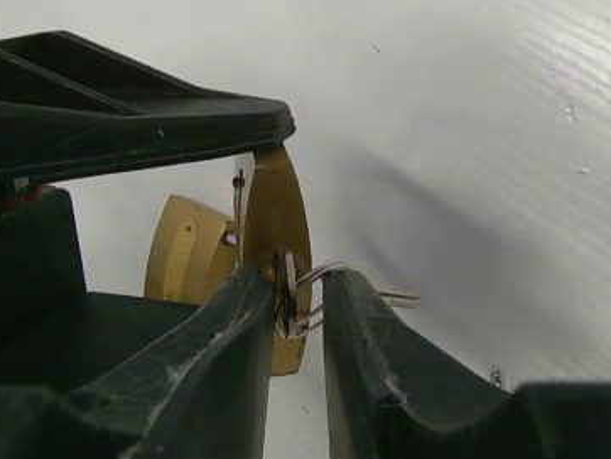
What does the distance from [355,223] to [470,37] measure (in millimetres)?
93

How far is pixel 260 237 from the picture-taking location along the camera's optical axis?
0.16m

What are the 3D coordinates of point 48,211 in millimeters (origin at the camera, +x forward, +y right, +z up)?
(200, -78, 5)

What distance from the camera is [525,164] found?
0.25m

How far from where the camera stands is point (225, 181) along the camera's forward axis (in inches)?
14.00

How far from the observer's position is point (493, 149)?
0.839 ft

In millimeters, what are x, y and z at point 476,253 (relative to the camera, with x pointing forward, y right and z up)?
(259, 67, -9)

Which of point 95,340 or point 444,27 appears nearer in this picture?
point 95,340

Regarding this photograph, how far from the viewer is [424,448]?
44mm

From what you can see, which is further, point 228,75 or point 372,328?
point 228,75

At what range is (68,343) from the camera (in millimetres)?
190

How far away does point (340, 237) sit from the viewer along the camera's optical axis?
30.3cm

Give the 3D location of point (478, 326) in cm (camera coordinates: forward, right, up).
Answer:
(25.8, 6.7, -3.7)

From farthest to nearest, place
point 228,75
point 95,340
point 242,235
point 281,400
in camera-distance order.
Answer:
1. point 228,75
2. point 281,400
3. point 95,340
4. point 242,235

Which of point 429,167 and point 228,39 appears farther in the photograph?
point 228,39

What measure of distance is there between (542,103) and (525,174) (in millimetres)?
27

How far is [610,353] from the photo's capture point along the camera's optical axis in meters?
0.23

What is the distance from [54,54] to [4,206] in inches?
1.79

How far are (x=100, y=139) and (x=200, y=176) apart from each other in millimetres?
223

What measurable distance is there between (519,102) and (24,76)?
6.86 inches

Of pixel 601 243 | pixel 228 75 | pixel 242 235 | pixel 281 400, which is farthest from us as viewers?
pixel 228 75

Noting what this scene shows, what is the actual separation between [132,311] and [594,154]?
0.17 m

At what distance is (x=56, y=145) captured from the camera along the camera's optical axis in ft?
0.47
